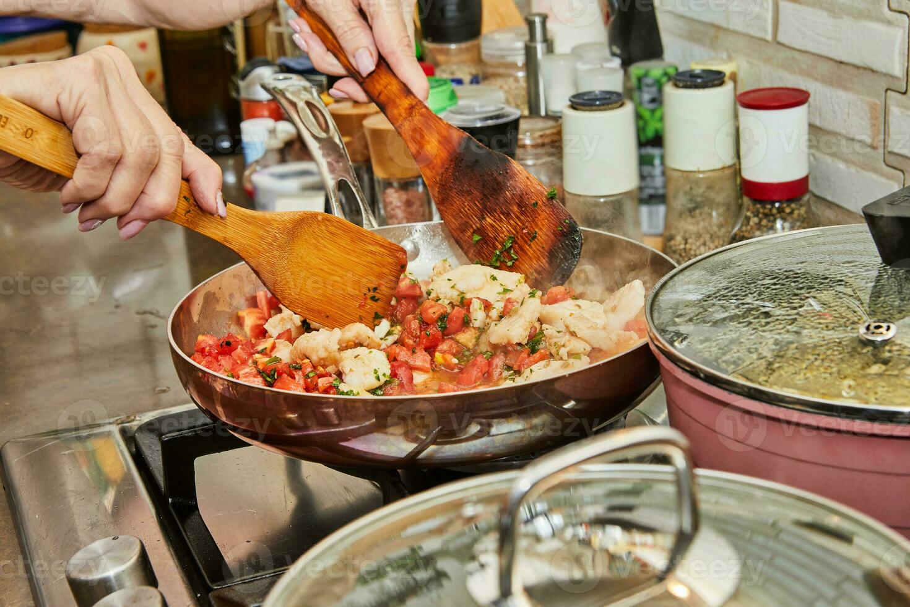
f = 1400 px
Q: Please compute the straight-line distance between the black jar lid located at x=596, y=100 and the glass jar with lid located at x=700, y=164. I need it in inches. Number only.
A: 4.0
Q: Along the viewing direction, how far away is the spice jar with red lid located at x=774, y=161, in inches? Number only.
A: 42.4
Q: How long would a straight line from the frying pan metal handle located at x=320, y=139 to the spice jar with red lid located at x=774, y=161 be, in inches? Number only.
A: 13.8
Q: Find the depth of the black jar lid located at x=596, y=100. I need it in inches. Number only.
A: 44.2
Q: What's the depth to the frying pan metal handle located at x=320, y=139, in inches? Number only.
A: 43.2
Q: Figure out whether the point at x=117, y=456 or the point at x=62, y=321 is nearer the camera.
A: point at x=117, y=456
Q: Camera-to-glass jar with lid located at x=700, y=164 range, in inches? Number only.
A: 45.0
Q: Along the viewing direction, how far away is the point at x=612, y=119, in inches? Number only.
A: 44.0
